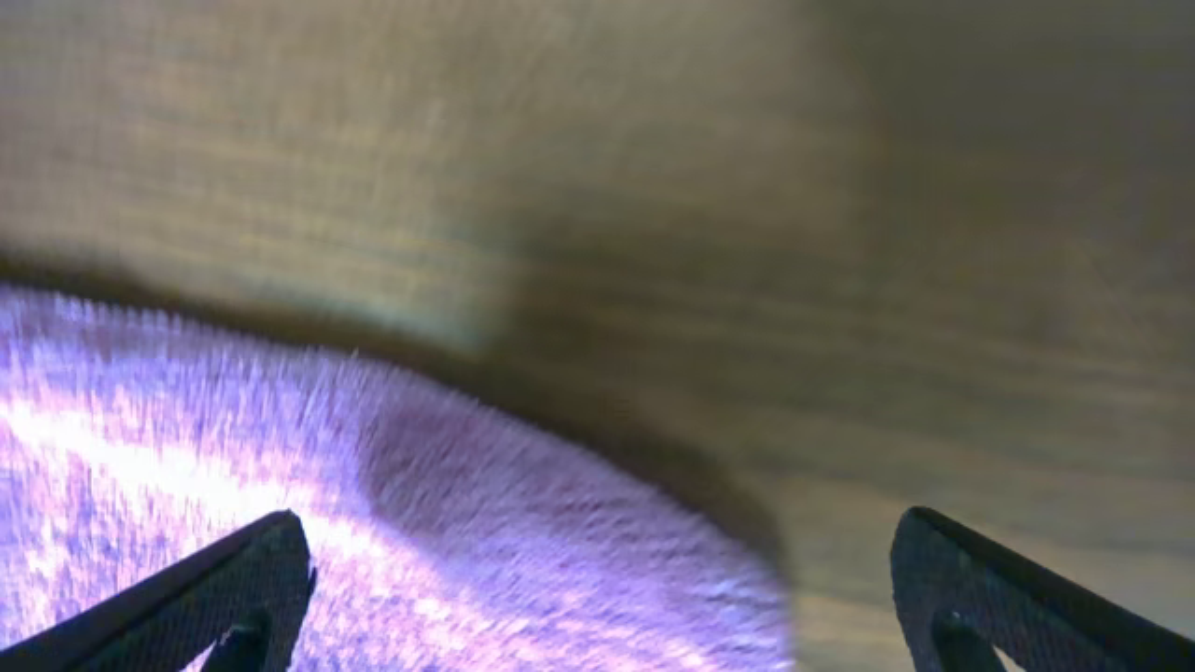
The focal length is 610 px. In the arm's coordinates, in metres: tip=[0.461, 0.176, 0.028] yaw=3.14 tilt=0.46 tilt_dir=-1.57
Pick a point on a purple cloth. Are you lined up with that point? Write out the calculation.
Purple cloth: pixel (508, 559)
Where the gripper would land: (592, 497)
Gap right in the picture ≈ -0.018 m
Gap up in the picture ≈ -0.014 m
Picture right, in the arm's axes = (cos(yaw), sin(yaw)) = (cos(3.14), sin(3.14)) = (-1.000, 0.002)
Picture up, in the arm's axes = (-sin(yaw), cos(yaw)) = (-0.002, -1.000)
Move = gap right × picture right + gap up × picture up = -0.018 × (-1.000, 0.002) + (-0.014) × (-0.002, -1.000) = (0.018, 0.014) m
Target = tip + move = (0.461, 0.176) + (0.018, 0.014) = (0.479, 0.190) m
Distance to move = √(0.018² + 0.014²) = 0.023 m
Lined up (within 0.02 m)? 0.023 ≥ 0.02, so no
